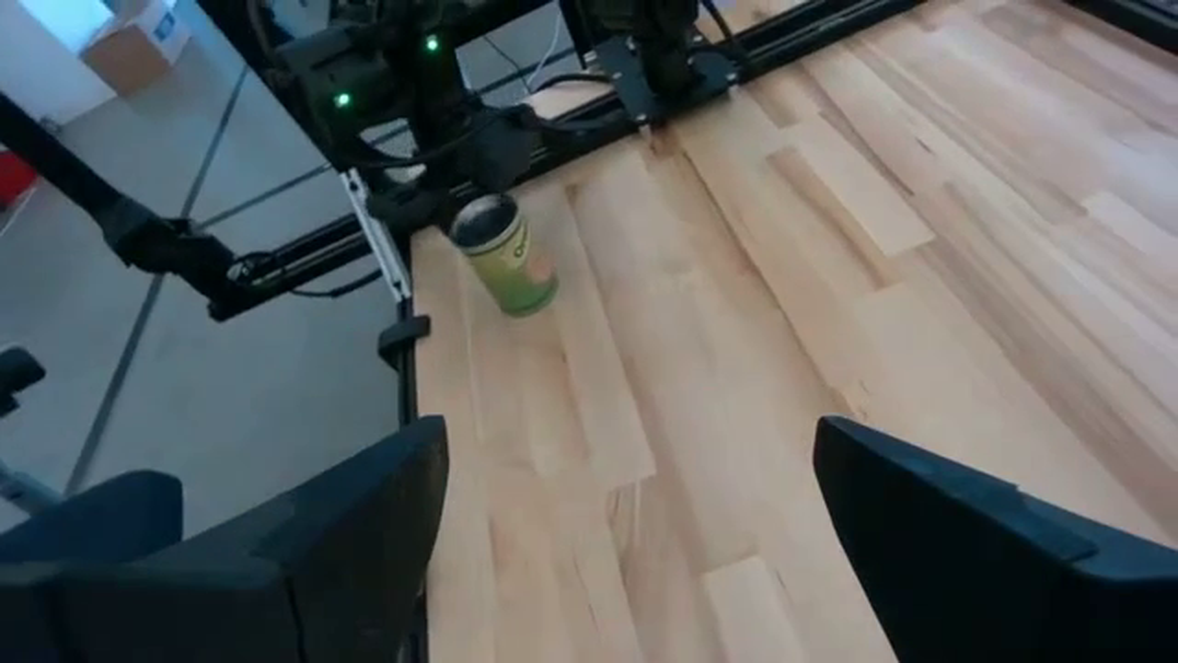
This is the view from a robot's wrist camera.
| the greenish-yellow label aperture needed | 0.060 meters |
